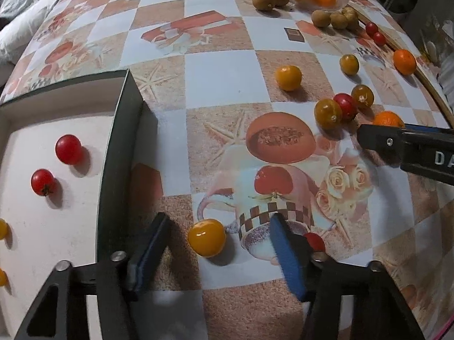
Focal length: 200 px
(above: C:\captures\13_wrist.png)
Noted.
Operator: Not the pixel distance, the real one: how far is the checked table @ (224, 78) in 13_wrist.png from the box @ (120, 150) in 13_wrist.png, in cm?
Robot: ~10.0 cm
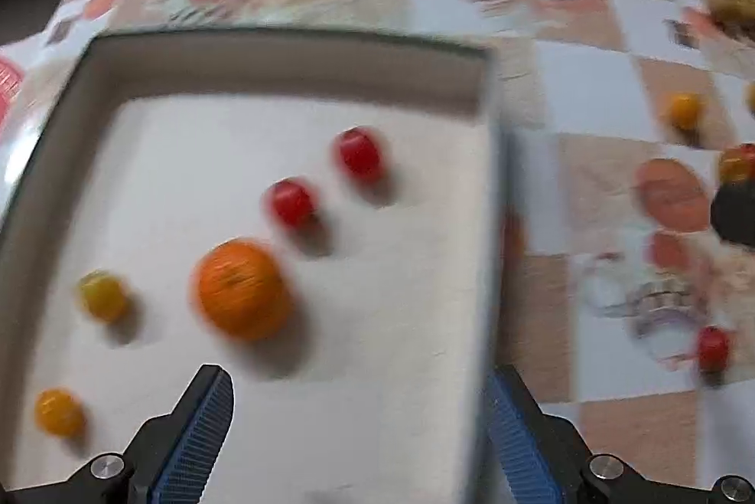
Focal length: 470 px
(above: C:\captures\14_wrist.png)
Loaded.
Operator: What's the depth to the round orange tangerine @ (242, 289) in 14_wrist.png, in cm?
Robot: Maybe 15.7 cm.
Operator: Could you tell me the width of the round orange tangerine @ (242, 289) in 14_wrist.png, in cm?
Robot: Best guess: 3.3 cm.
